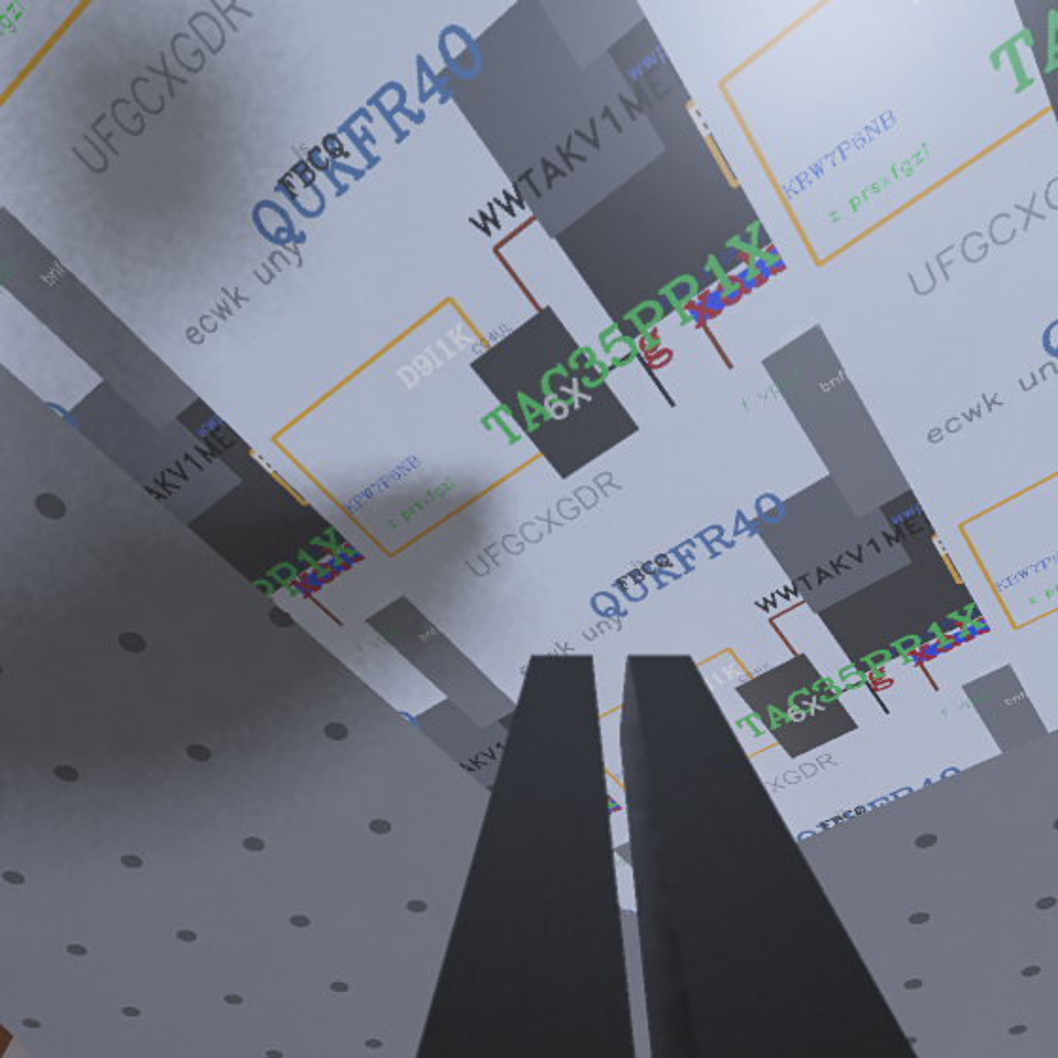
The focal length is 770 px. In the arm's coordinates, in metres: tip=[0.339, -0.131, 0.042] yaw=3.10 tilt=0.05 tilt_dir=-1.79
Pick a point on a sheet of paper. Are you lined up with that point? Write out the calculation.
Sheet of paper: pixel (579, 346)
Going straight down, the gripper lands at: (576, 455)
Offset right in the image ≈ 0.000 m
Offset up in the image ≈ 0.025 m
Image right, in the arm's axes = (cos(yaw), sin(yaw)) = (cos(3.10), sin(3.10)) = (-0.999, 0.042)
Image up, in the arm's axes = (-sin(yaw), cos(yaw)) = (-0.042, -0.999)
Move = offset right × image right + offset up × image up = 0.000 × (-0.999, 0.042) + 0.025 × (-0.042, -0.999) = (-0.001, -0.025) m
Target = tip + move = (0.339, -0.131) + (-0.001, -0.025) = (0.338, -0.156) m
Length of the move = √((-0.001)² + (-0.025)²) = 0.025 m
Lined up (within 0.02 m)? 0.025 ≥ 0.02, so no
